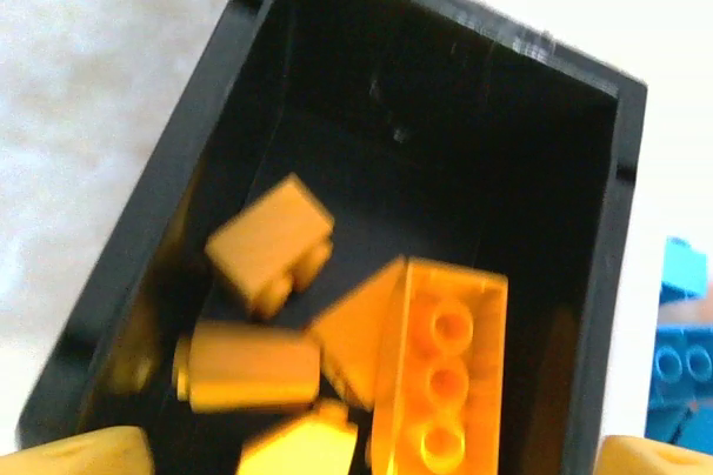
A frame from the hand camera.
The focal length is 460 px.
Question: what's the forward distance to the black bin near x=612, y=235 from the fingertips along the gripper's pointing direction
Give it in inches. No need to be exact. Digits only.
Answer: 2

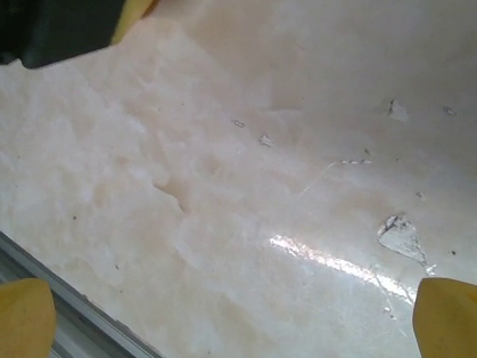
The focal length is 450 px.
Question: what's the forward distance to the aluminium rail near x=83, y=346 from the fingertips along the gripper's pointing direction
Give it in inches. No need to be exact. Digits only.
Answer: 5

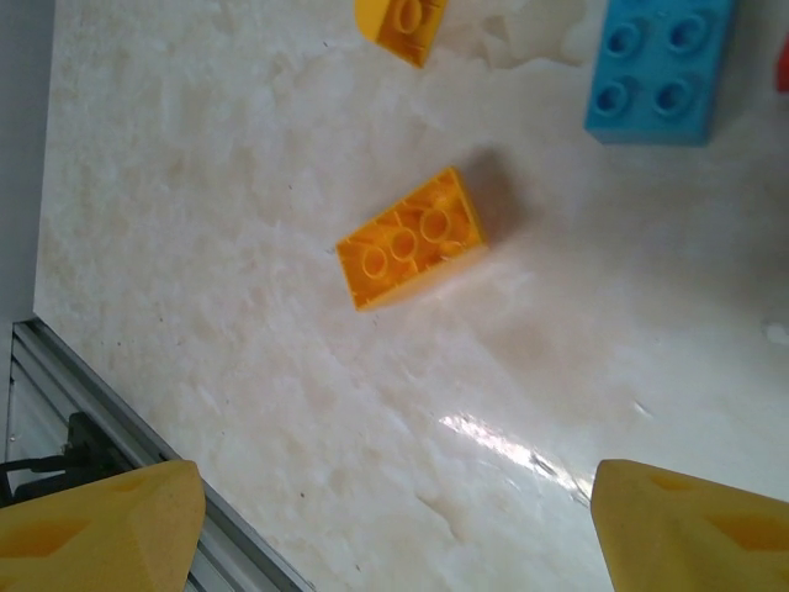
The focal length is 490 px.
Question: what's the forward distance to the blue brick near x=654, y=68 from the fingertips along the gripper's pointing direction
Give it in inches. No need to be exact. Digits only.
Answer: 3

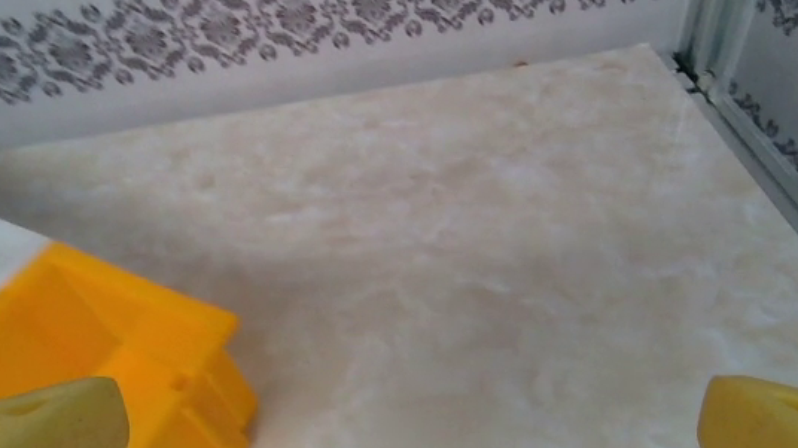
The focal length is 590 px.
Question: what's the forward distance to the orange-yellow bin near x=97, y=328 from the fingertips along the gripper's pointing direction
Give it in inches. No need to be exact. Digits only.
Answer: 7

